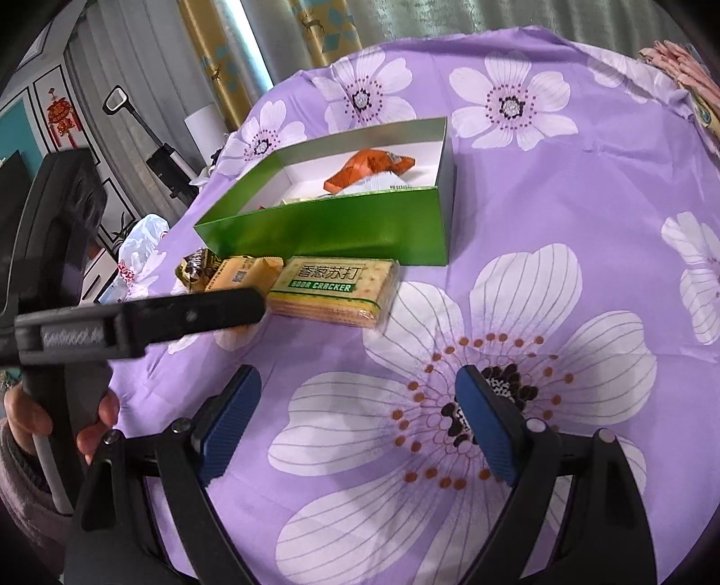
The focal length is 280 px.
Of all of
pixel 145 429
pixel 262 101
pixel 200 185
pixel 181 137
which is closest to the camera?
pixel 145 429

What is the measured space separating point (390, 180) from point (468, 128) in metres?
0.29

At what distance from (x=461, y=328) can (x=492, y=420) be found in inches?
3.86

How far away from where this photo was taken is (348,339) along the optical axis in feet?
0.63

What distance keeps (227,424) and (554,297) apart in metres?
0.20

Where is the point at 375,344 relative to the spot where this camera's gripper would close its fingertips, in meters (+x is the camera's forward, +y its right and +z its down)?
(0.053, 0.008, -0.003)

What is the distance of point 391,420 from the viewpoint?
0.14 meters

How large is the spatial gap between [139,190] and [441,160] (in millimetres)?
2426

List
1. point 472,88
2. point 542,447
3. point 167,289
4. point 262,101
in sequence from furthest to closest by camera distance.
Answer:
point 262,101 → point 472,88 → point 167,289 → point 542,447

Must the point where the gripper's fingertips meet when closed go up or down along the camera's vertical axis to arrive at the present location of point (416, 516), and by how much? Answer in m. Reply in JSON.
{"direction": "down", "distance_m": 0.073}

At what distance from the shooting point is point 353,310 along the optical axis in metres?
0.19

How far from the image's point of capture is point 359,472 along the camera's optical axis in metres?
0.13

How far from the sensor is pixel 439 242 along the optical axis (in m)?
0.20

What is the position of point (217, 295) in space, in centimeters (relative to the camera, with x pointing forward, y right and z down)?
(10.8, -6.2, 0.1)

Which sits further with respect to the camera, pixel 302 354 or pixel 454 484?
pixel 302 354

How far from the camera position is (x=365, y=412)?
0.15m

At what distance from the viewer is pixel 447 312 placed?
0.18 meters

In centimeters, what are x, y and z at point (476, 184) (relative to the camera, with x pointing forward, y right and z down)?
(28.0, 13.2, -12.5)

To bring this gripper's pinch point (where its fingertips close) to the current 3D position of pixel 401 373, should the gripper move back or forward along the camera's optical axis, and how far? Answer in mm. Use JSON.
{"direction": "forward", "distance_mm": 32}

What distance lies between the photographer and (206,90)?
2.984 feet

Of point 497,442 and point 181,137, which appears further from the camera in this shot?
point 181,137

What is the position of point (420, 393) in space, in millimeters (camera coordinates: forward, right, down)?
(148, 34, 57)

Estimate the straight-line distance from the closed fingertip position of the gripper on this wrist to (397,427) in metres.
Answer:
0.04

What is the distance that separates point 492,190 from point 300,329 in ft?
0.79

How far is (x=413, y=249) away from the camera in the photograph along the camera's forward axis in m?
0.21

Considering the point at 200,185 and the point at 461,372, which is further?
the point at 200,185

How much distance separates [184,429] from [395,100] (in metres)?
0.58
